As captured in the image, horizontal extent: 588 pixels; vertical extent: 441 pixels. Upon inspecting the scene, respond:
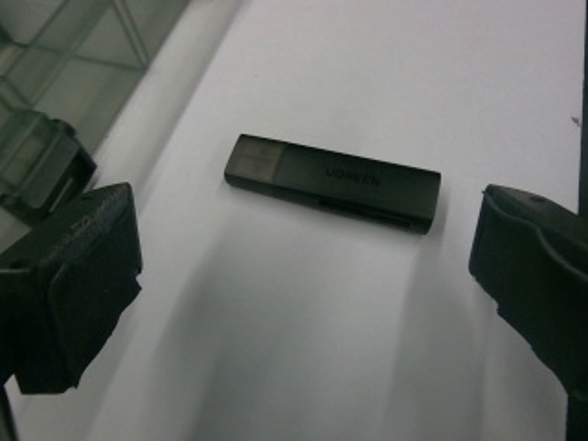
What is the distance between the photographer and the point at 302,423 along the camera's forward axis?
0.312 ft

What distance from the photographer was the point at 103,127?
0.13m

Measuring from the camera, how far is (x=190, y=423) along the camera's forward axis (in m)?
0.10

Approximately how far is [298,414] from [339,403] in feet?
0.03

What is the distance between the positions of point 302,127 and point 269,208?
0.105 feet

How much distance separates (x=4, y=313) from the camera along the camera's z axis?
61mm

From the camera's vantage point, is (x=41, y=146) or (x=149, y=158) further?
(x=149, y=158)

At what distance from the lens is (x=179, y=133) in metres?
0.14

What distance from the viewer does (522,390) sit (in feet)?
0.32

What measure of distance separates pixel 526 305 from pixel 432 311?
0.096 feet

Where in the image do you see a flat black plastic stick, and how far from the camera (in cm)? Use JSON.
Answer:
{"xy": [331, 180], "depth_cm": 11.6}

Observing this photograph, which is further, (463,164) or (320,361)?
(463,164)

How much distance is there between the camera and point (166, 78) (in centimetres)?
14.7

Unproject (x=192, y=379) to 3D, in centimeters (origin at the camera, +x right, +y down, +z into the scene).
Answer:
(-2.6, 4.0, 10.0)

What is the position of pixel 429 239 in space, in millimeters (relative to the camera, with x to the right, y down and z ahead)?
(38, 5, 115)

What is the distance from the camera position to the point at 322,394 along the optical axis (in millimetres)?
98

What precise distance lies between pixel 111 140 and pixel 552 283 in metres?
0.13

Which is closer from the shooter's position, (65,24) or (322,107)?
(65,24)
